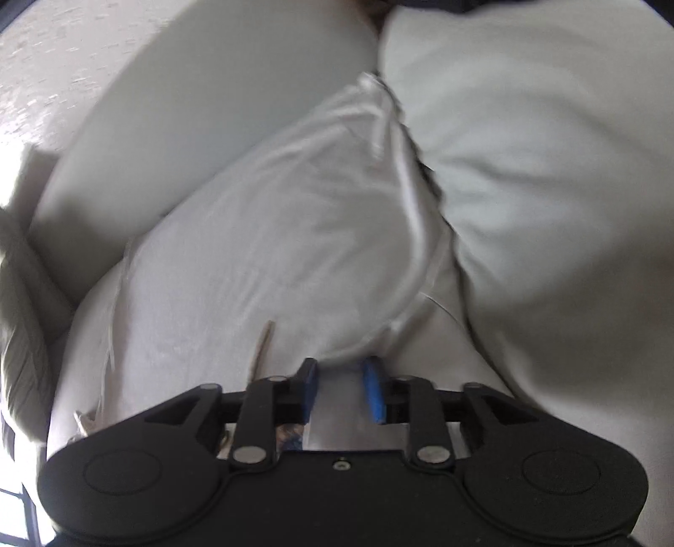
how far is point (590,161) from point (518,167) in real life
Answer in a sentence.
It comes to 38 mm.
Compute the norm of the vector from point (501,374) to point (456,129). Tell me briefly.
Looks like 145 mm.
What's the distance to point (578,180) from the camera position? Answer in a sentence.
The camera is 98 mm from point (578,180).
What's the depth to point (456,129)? Tell me briefly.
168 mm from the camera.
What's the depth to point (188,136)? Answer in a sentence.
It's about 354 mm away.
Estimate the camera's range to point (547,248). Answer in a sentence.
It's 109 mm away.
Estimate how far from the lens point (518,167) is. Tell me briefly.
Depth: 125 mm.
